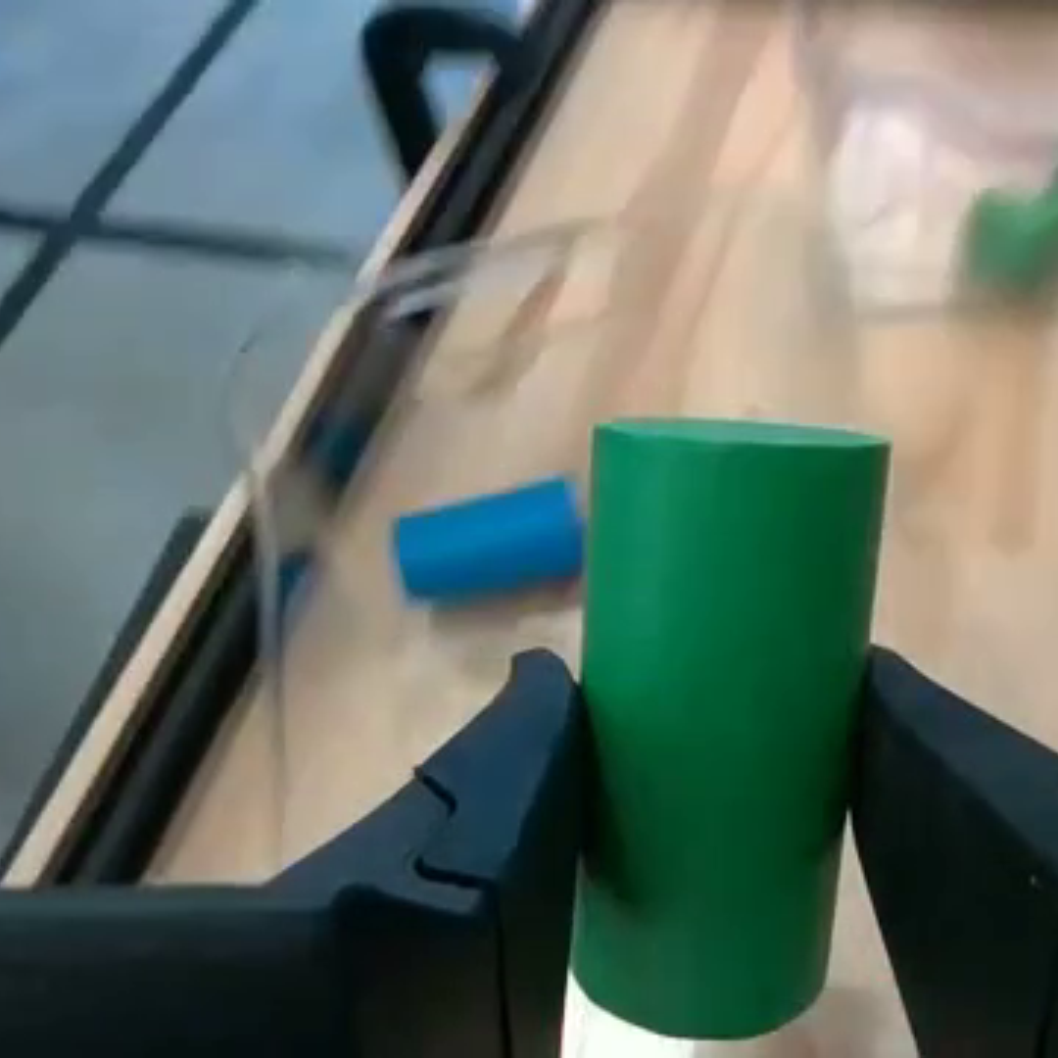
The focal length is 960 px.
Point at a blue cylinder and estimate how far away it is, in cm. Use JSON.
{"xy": [489, 545], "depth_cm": 30.0}
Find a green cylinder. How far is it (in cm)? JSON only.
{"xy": [733, 553], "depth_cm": 8.3}
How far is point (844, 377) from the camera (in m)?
0.350
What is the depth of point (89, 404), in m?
1.540
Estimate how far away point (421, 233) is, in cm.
39.9
